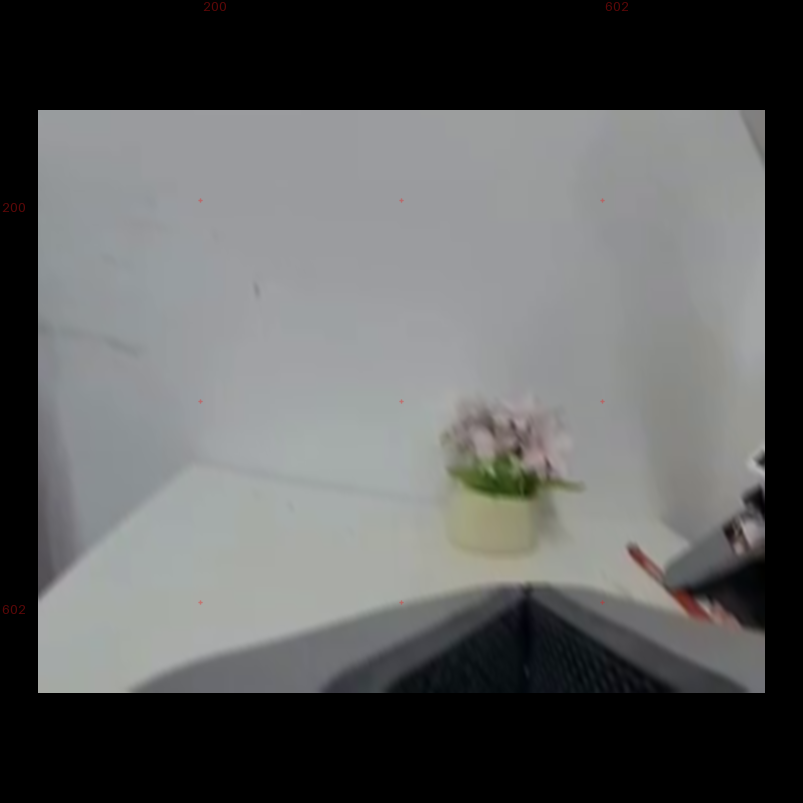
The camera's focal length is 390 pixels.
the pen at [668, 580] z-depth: 10.5 in
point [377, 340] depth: 22.4 in
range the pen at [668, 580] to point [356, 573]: 12.2 in
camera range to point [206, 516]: 18.3 in
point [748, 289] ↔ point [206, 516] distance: 37.8 in
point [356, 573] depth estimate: 16.1 in
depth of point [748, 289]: 21.0 in
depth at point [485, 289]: 21.7 in
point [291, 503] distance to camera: 21.1 in
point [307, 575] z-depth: 15.5 in
